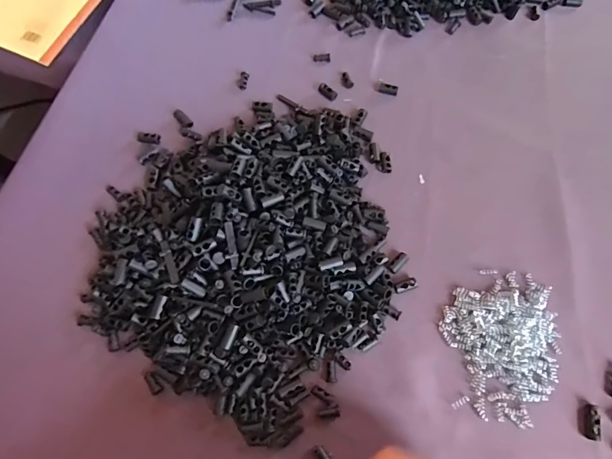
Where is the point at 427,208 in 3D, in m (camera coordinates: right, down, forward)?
(0.107, -0.018, 0.349)

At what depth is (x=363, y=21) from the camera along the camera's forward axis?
16.55 inches

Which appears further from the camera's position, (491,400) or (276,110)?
(276,110)

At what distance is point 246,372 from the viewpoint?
0.295 metres

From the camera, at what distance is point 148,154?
0.372 meters

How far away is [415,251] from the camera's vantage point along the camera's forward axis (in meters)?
0.333

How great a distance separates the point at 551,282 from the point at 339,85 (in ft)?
0.858

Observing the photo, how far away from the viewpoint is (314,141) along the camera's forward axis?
35.9cm

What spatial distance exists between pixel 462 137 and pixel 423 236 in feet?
0.352

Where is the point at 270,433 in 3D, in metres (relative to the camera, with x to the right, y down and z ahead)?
(-0.024, 0.143, 0.288)

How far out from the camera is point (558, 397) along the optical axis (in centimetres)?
28.8

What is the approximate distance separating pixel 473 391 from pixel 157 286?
0.812 ft

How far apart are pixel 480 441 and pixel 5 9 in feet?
1.985

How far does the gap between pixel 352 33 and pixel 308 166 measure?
174mm

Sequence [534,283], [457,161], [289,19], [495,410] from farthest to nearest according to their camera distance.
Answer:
[289,19]
[457,161]
[534,283]
[495,410]

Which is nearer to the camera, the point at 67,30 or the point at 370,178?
the point at 370,178

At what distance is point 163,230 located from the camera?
32.4 cm

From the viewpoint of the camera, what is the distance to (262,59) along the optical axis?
41.0 cm

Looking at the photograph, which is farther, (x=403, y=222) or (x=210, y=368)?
(x=403, y=222)

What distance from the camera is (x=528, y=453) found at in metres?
0.277

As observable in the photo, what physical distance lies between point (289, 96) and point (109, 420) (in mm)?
306

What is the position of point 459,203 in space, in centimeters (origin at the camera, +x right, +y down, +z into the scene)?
(13.5, -2.3, 34.6)

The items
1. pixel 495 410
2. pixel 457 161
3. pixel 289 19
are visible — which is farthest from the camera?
pixel 289 19
